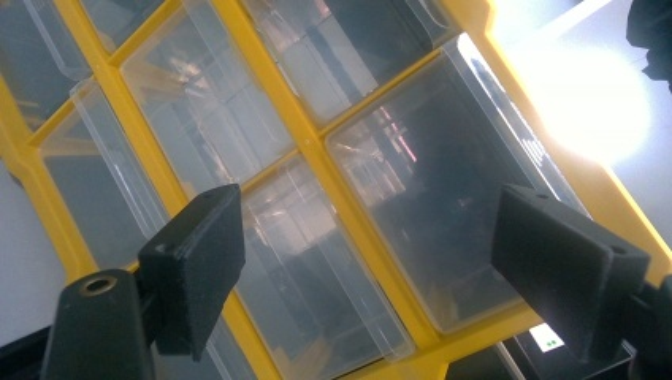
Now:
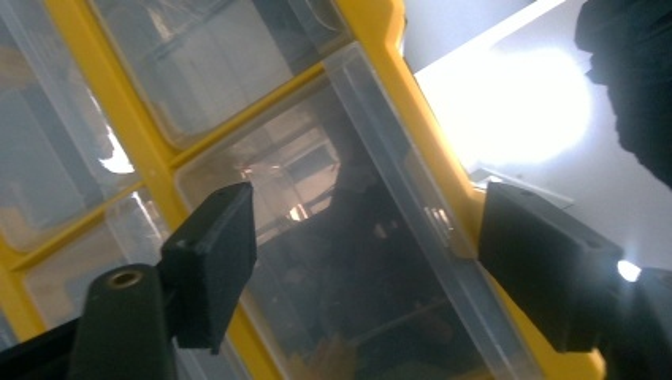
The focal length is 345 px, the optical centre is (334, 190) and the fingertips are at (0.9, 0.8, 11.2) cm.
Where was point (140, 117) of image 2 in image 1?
[297, 104]
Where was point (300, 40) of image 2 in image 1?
[412, 40]
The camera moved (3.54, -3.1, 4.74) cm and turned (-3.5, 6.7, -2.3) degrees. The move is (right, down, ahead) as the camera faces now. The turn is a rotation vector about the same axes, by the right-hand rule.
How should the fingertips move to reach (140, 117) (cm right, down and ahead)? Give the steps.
Match in image 1: (297, 104)
Lens distortion: small
Corrected for the turn = (297, 104) rotated by (3.5, -6.7, 2.3) degrees = (259, 77)
Disparity in x = 259 - 140 = 119 px
Pixels from centre = 259 - 334 = -75 px
Depth = (focal length * move right - pixels from centre * move ahead) / disparity = (345 * 3.54 - (-75) * 4.74) / 119 = (1221.3 - (-355.5)) / 119 = 1576.8 / 119 = 13.3 cm
Right of the camera = (x - centre x) * depth / focal length = (140 - 334) * 13.3 / 345 = -7.5 cm
Down from the camera = (y - centre y) * depth / focal length = (117 - 190) * 13.3 / 345 = -2.8 cm
From the fingertips = (right, down, depth) - fingertips = (-7.5, -2.8, 13.3) - (0.9, 0.8, 11.2) = (-8.4, -3.6, 2.1) cm
Would the fingertips close on that exact spot? no
